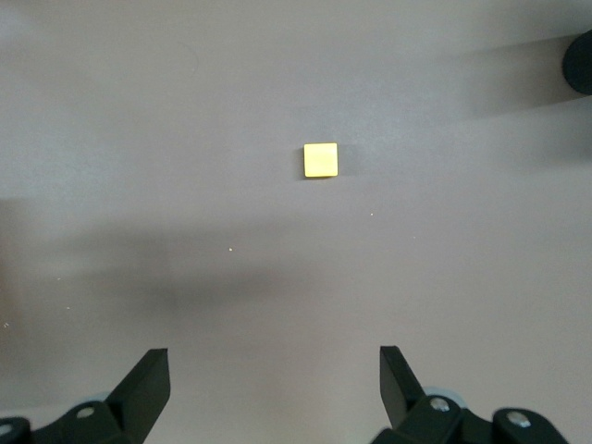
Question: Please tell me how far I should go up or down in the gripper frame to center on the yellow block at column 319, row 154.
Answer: 11.9cm up

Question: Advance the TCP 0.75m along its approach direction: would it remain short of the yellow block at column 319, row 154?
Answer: no

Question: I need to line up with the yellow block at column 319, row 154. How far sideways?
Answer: 4.7cm right

